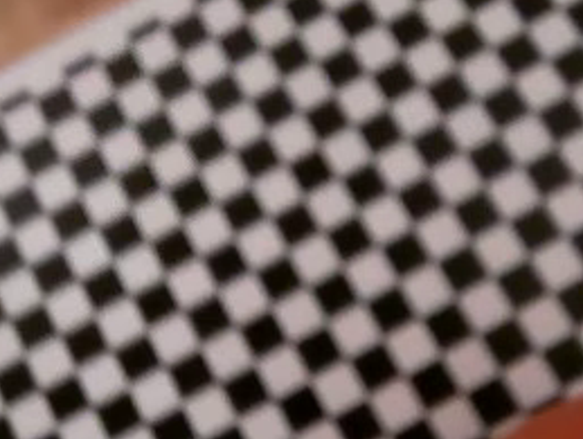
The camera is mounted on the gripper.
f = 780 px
Question: What is the Euclidean distance between the surface at 59,226 and the surface at 572,100? Report lengths in millimeters. Tell me briefly.
Answer: The surface at 59,226 and the surface at 572,100 sit about 88 millimetres from each other.

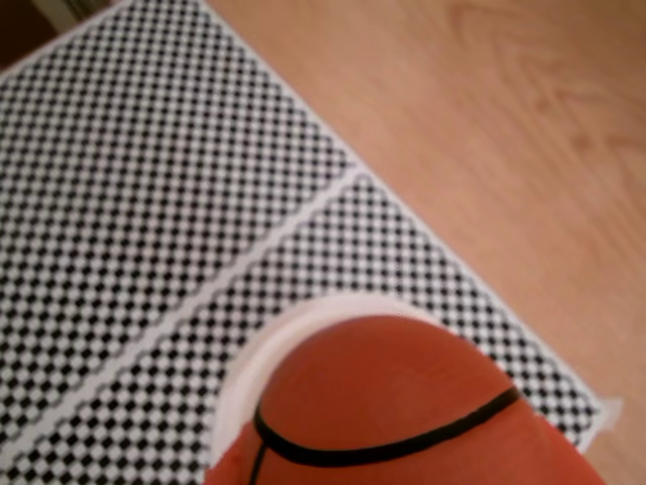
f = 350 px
Question: What is the Euclidean distance between the surface at 64,298 and the surface at 405,79? Report lengths in millimeters. Tell me briefly.
Answer: The surface at 64,298 and the surface at 405,79 sit about 261 millimetres from each other.

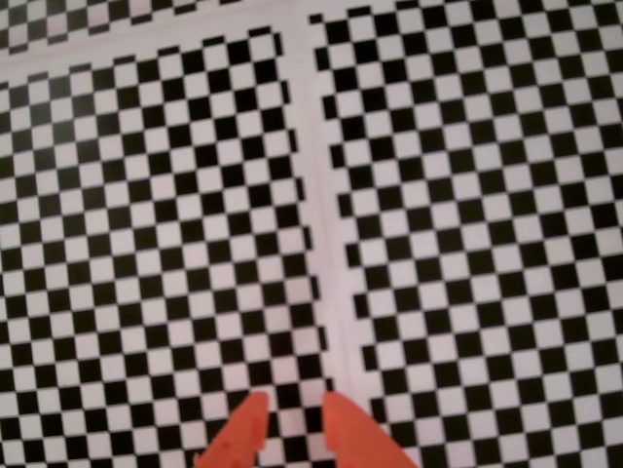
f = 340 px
Question: What is the Euclidean distance between the surface at 529,57 and the checkered table at 438,245? Report lengths in millimeters. Tell me briefly.
Answer: The surface at 529,57 and the checkered table at 438,245 sit about 54 millimetres from each other.

